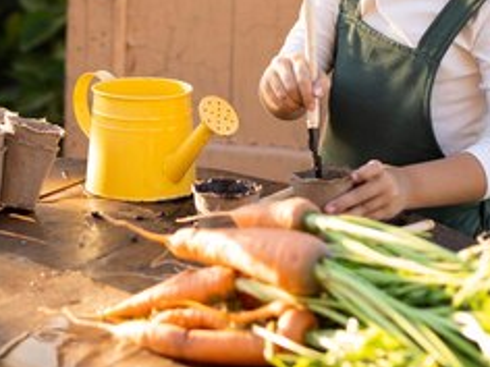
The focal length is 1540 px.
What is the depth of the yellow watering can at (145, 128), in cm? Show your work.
Endpoints: (74, 119), (239, 120)
True size ~ 26.9 cm
Size in the image = sqrt((239 - 74)**2 + (120 - 119)**2) = 165 px
Distance from the camera = focal length * true size / size in the image = 1540 * 26.9 / 165 = 251.1 cm
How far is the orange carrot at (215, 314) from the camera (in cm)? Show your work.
Endpoints: (153, 317), (282, 314)
True size ~ 15.4 cm
Size in the image = sqrt((282 - 153)**2 + (317 - 314)**2) = 129 px
Distance from the camera = focal length * true size / size in the image = 1540 * 15.4 / 129 = 183.8 cm
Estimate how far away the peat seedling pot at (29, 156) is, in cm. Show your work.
Endpoints: (35, 118), (19, 210)
True size ~ 14.8 cm
Size in the image = sqrt((35 - 19)**2 + (210 - 118)**2) = 93 px
Distance from the camera = focal length * true size / size in the image = 1540 * 14.8 / 93 = 245.1 cm
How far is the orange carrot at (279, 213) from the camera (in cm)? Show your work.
Endpoints: (231, 211), (319, 211)
True size ~ 11.2 cm
Size in the image = 319 - 231 = 88 px
Distance from the camera = focal length * true size / size in the image = 1540 * 11.2 / 88 = 196.0 cm
